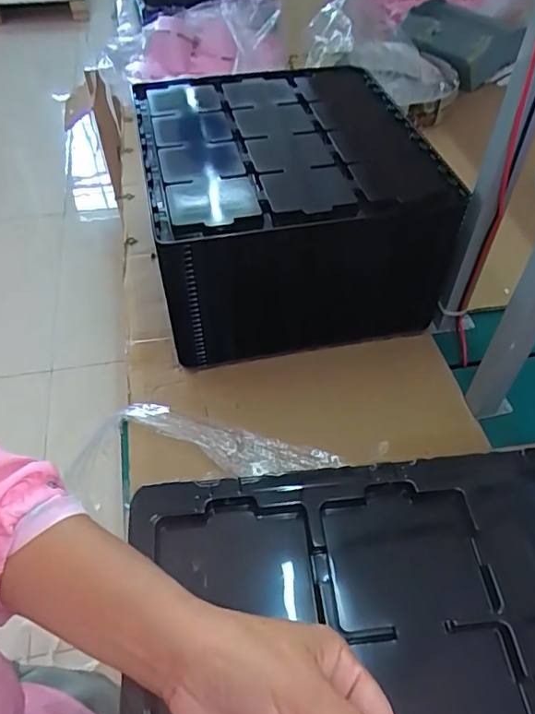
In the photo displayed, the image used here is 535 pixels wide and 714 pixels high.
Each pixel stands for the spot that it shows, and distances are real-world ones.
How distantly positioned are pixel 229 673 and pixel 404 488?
7.12 inches

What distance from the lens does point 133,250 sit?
847 millimetres

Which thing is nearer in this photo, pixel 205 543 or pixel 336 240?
pixel 205 543

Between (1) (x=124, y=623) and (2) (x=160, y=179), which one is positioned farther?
(2) (x=160, y=179)

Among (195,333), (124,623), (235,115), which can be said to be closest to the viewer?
(124,623)

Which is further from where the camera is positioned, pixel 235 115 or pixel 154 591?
pixel 235 115

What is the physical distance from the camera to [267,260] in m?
0.59

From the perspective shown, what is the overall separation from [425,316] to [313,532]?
0.45 meters

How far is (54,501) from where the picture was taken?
0.956 ft

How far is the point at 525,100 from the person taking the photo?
517 millimetres

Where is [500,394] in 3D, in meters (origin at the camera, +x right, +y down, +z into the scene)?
(0.276, 0.044, 0.639)

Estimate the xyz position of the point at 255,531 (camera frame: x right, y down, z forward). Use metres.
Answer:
(-0.008, 0.118, 0.362)

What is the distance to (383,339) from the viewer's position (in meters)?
0.71

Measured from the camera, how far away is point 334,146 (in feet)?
2.20

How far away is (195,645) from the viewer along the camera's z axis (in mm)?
236

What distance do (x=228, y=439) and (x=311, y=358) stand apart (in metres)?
0.17

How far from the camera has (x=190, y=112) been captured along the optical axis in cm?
75.1

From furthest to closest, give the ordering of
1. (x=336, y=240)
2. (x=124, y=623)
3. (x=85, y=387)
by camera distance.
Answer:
(x=85, y=387), (x=336, y=240), (x=124, y=623)

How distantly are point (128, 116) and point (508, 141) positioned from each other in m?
0.82

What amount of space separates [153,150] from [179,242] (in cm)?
19.1

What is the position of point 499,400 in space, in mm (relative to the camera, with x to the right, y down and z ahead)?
(280, 53, 651)

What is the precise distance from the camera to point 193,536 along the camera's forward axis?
35.6 cm

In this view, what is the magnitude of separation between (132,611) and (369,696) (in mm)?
116
